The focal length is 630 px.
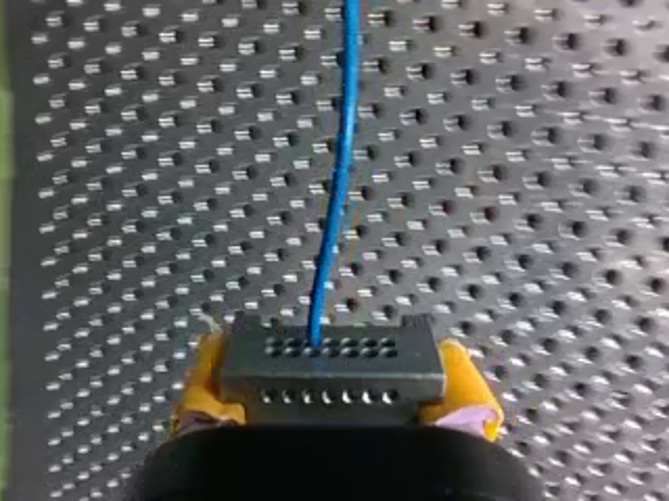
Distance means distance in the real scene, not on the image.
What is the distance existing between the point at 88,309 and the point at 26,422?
0.315 ft

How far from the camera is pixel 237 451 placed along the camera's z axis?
0.261ft

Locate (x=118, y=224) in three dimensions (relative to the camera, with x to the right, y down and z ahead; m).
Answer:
(-0.117, -0.014, 0.339)

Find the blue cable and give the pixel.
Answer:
(337,188)

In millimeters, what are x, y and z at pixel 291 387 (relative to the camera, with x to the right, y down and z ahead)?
(-8, 25, 116)

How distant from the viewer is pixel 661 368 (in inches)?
12.06

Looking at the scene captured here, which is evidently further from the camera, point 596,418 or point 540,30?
point 596,418

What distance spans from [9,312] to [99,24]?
17.6 centimetres

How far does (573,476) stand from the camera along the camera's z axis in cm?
33.2

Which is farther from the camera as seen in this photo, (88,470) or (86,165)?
(88,470)

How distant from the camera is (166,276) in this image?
0.34 metres

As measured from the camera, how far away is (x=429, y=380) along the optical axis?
4.49 inches

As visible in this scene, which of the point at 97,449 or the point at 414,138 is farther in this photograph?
the point at 97,449

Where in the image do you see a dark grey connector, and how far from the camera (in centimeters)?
[331, 362], 11.7 centimeters

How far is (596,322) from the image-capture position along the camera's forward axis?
0.31m

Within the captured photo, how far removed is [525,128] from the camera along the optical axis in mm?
289

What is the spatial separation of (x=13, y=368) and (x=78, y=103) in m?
0.17

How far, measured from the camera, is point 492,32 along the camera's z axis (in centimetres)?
28.1

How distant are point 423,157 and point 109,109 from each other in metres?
0.16
